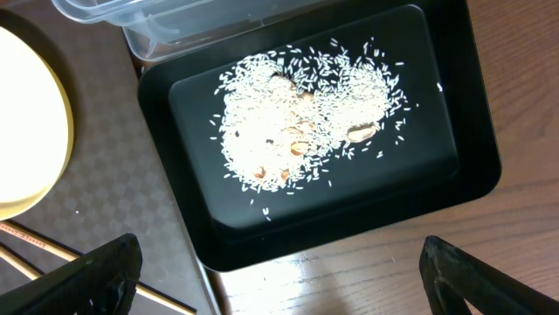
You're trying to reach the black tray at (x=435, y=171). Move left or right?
Right
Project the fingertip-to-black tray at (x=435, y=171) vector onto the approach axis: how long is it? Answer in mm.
173 millimetres
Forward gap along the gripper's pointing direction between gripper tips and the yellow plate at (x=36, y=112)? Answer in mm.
189 millimetres
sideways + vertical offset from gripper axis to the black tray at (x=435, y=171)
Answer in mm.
Right by 153 millimetres, then down by 57 millimetres
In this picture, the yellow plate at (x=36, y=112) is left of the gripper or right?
Left
